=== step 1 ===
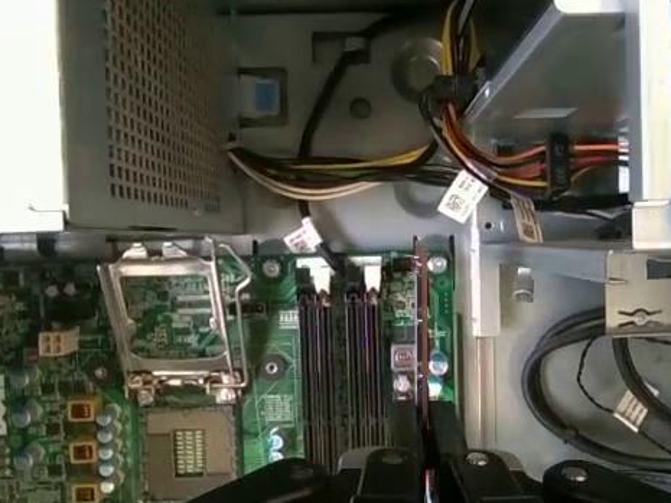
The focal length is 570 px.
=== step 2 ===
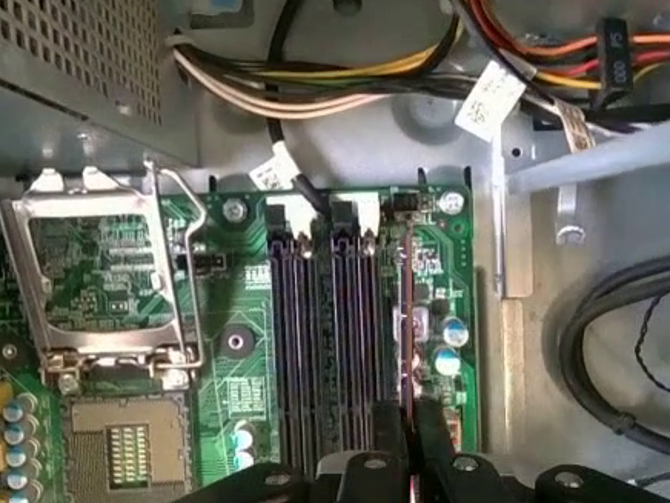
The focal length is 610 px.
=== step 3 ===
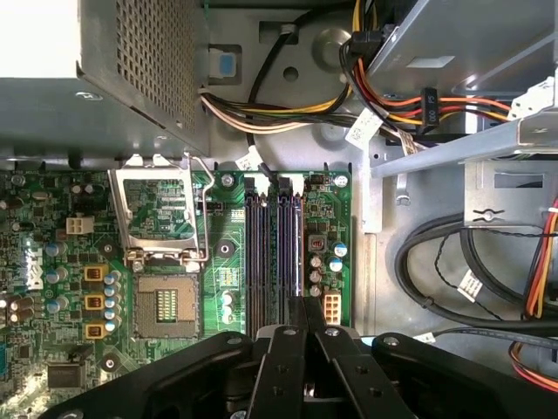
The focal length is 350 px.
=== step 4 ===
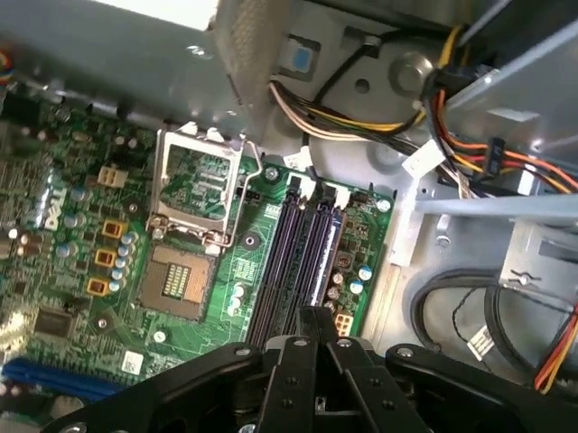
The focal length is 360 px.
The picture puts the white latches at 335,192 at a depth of 8 inches.
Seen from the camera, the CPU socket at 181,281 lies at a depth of 9 inches.
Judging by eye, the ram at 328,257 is 8 inches from the camera.
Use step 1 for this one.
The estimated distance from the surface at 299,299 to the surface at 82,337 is 4 inches.
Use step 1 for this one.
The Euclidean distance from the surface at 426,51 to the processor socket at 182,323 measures 6 inches.
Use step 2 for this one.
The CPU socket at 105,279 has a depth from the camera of 8 inches.
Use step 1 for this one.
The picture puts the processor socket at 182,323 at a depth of 10 inches.
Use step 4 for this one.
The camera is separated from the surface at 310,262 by 9 inches.
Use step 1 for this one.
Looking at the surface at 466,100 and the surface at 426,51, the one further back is the surface at 426,51.
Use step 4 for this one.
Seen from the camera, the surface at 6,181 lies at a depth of 9 inches.
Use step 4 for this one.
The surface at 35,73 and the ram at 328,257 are 7 inches apart.
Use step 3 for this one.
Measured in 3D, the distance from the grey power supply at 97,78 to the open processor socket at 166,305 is 7 inches.
